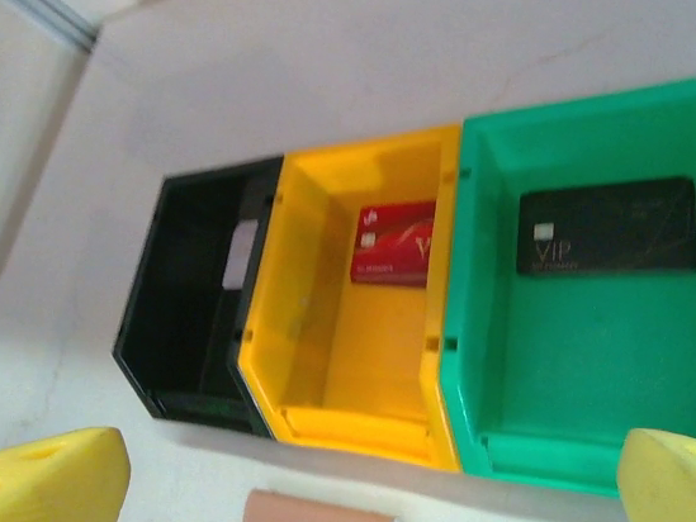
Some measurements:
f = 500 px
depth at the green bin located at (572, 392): 26 centimeters
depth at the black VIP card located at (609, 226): 27 centimeters
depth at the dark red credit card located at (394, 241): 34 centimeters
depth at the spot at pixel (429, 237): 33 centimeters
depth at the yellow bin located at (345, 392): 33 centimeters
